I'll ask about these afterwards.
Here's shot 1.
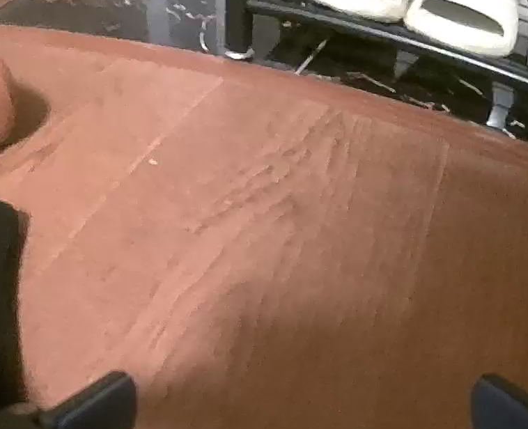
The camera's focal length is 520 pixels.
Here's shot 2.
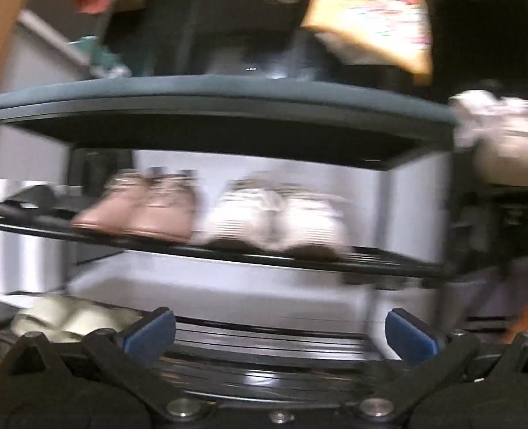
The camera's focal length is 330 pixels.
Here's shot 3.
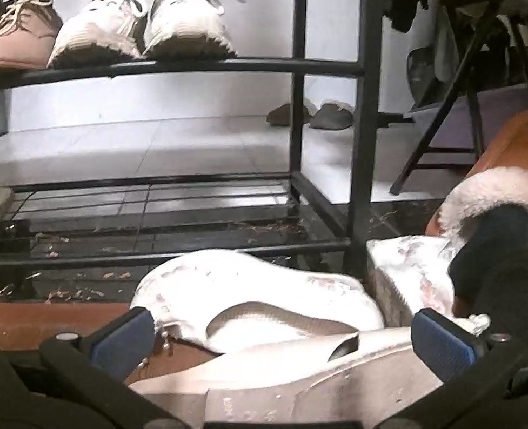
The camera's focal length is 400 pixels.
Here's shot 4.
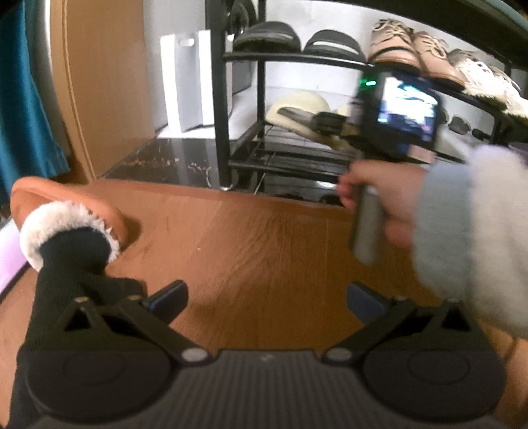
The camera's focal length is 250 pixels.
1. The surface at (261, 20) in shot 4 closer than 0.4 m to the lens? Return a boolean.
False
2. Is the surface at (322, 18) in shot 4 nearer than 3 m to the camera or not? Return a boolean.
True
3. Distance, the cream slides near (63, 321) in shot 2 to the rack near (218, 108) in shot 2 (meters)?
0.489 m
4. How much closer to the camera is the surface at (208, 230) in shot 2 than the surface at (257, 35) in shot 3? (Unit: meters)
1.227 m
